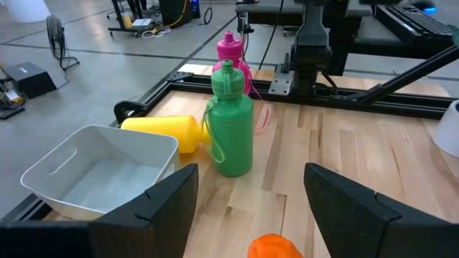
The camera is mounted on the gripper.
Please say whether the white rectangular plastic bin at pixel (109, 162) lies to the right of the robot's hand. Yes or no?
No.
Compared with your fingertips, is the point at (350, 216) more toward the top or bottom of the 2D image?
Bottom.
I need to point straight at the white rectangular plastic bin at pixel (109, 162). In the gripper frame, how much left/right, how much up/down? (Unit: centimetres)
Left: 24.4 cm, down: 15.1 cm.
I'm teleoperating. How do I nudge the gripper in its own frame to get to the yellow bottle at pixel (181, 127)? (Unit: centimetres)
Left: 10.3 cm, down: 8.3 cm, forward: 30.4 cm.
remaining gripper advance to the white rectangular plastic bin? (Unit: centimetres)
29.7 cm.
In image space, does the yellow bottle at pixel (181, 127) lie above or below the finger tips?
Above.
